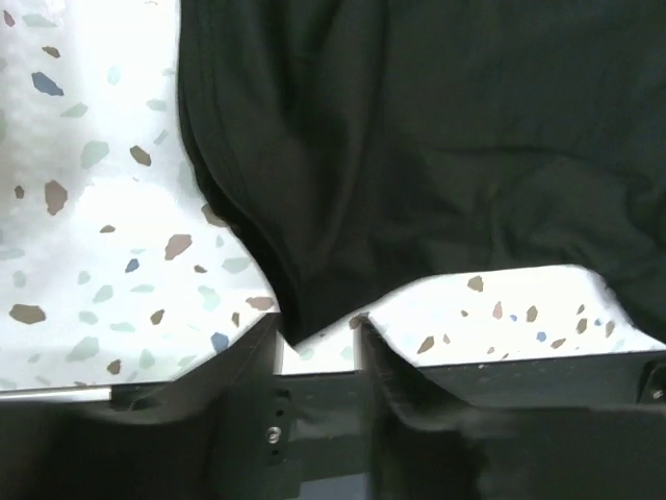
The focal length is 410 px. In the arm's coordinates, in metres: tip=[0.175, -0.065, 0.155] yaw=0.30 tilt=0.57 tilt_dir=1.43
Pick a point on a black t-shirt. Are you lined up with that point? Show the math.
Black t-shirt: at (416, 156)
Spot straight below the gripper: (269, 222)
Gap right in the picture ≈ 0.107 m
Gap up in the picture ≈ 0.042 m
Picture right, in the arm's axes = (cos(yaw), sin(yaw)) = (cos(0.30), sin(0.30)) = (0.955, 0.296)
Picture up, in the arm's axes = (-sin(yaw), cos(yaw)) = (-0.296, 0.955)
Move = gap right * picture right + gap up * picture up = 0.107 * (0.955, 0.296) + 0.042 * (-0.296, 0.955) = (0.090, 0.072) m
Target = tip + move = (0.175, -0.065) + (0.090, 0.072) = (0.265, 0.007) m
Distance to move = sqrt(0.090^2 + 0.072^2) = 0.115 m
Lined up (within 0.02 m)? 0.115 >= 0.02, so no
